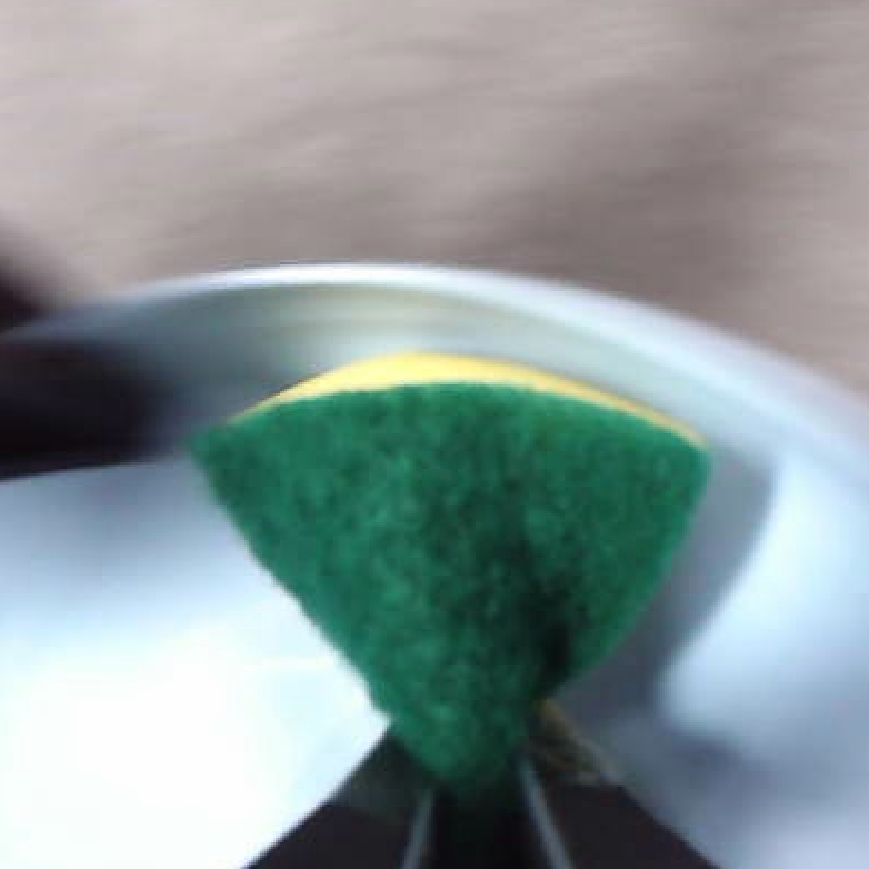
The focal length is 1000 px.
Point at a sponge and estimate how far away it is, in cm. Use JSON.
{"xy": [470, 516], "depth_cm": 10.9}
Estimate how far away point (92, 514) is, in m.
0.206
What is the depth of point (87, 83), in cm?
34.2
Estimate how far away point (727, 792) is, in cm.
18.9
